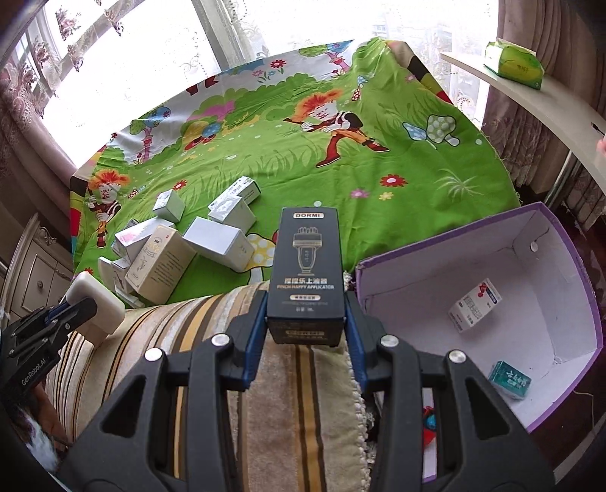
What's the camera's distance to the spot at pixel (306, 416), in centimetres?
The spot at pixel (306, 416) sits about 10.6 cm away.
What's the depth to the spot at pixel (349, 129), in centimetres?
About 39.0 cm.
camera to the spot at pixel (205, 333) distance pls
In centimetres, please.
15.1 cm from the camera.
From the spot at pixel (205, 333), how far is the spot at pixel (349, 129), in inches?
Somewhere around 15.3 in.
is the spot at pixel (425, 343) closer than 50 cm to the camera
yes
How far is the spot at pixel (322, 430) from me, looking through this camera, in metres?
0.102 m from the camera.
